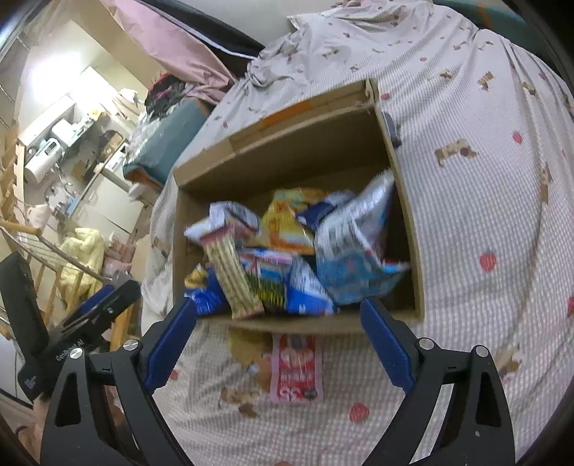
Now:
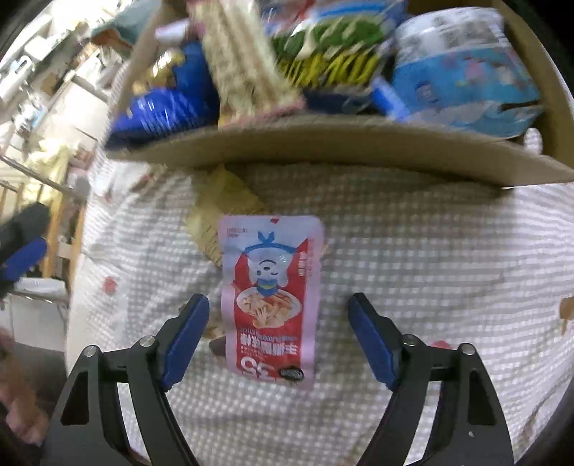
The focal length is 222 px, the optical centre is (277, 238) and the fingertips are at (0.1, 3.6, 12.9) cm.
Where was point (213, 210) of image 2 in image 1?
[238, 339]
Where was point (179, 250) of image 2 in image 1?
[220, 357]
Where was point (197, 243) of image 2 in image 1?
[231, 353]
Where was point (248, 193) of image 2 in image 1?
[256, 335]
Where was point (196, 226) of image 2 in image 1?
[229, 346]
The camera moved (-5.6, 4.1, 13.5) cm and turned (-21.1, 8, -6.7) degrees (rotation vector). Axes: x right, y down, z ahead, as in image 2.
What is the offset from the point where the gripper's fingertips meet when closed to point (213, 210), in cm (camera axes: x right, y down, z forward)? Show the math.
Match in image 1: (238, 339)
Lens distortion: too large to triangulate
Estimated depth ≈ 15.4 cm
Right of the camera ≈ -4.6 cm
Down from the camera ≈ -2.0 cm
From the fingertips = (right, down, depth) - fingertips = (-4.6, -2.0, 15.4) - (0.1, 3.6, 12.9) = (-4.7, -5.6, 2.5) cm
Between the fingers? no
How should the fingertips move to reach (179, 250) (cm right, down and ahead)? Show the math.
Match in image 1: (220, 357)
Lens distortion: too large to triangulate
Estimated depth ≈ 16.2 cm
Right of the camera ≈ -7.8 cm
Down from the camera ≈ 0.9 cm
From the fingertips = (right, down, depth) - fingertips = (-7.8, 0.9, 16.2) - (0.1, 3.6, 12.9) = (-7.9, -2.7, 3.3) cm
Between the fingers? no
